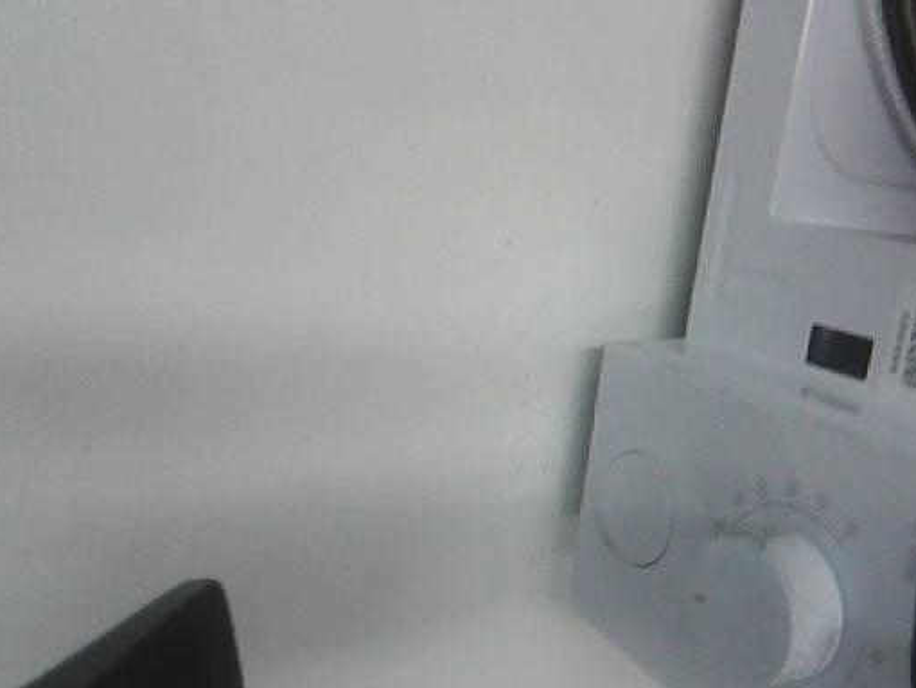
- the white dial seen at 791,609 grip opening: 38 millimeters.
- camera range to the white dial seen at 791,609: 208 millimeters.
